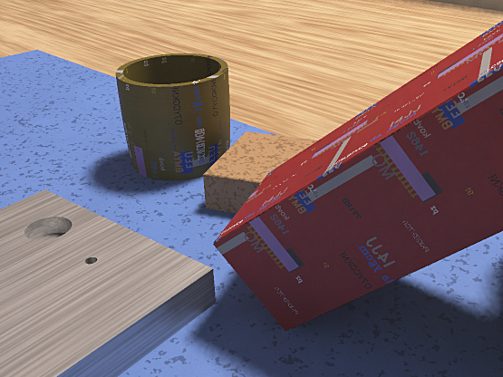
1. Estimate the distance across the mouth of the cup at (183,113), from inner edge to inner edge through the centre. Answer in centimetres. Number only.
5.4
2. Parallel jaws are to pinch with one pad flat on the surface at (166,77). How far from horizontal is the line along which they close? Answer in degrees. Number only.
1
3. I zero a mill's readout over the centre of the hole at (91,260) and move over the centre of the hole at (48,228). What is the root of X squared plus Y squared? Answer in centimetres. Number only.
3.6
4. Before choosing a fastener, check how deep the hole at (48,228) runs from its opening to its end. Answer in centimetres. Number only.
0.8
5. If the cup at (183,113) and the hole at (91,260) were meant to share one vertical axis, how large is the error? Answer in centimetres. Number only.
13.1
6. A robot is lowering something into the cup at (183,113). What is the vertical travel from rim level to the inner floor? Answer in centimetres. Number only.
4.8
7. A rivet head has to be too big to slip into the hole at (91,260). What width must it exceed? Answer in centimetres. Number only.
0.5
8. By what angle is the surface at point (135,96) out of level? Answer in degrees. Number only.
90
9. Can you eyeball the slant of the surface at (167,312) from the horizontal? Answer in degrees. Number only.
90
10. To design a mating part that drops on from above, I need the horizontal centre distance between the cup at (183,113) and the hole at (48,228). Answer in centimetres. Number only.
11.3
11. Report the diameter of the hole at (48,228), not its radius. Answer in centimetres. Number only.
2.0
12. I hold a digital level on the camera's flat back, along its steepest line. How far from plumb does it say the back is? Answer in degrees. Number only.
28
